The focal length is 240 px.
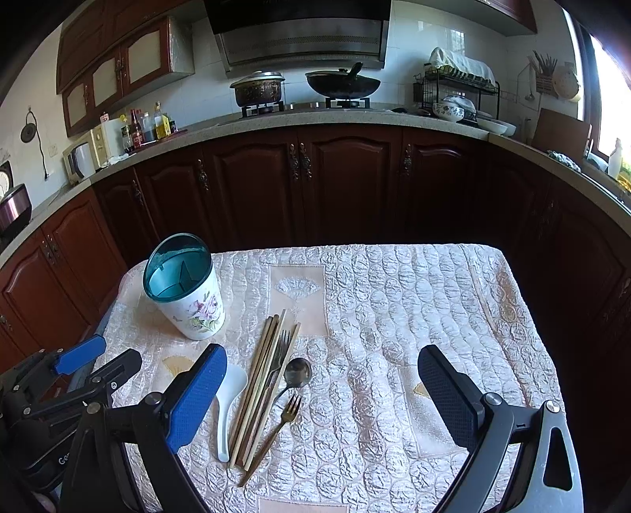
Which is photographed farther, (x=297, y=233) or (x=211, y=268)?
(x=297, y=233)

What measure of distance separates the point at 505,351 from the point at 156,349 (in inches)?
23.39

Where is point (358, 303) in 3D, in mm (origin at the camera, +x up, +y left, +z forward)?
(-39, -69, 413)

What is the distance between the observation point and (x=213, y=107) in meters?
1.112

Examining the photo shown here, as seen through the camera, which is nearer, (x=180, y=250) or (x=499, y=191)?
(x=180, y=250)

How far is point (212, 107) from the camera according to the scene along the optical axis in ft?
3.657

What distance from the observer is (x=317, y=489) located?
20.0cm

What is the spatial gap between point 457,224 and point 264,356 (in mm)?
1072

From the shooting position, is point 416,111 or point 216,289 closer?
point 216,289

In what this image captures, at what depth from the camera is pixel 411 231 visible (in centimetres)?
105.7

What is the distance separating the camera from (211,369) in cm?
9.6

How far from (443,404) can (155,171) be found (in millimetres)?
1244

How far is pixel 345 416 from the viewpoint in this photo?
0.273m

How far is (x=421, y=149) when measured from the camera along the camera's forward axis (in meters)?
0.805

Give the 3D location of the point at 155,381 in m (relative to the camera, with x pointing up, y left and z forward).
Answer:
(-0.164, 0.262, 0.305)

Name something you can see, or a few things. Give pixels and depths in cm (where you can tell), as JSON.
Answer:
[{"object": "silver fork", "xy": [280, 351], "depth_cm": 35.2}, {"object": "metal spoon", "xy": [298, 373], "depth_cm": 30.8}, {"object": "small gold fork", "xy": [287, 417], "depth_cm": 27.7}, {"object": "white holder", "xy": [185, 288]}, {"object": "white plastic spoon", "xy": [229, 403], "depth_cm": 29.0}]

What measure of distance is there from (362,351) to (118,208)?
4.612 feet

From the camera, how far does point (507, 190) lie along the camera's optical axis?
0.667 meters
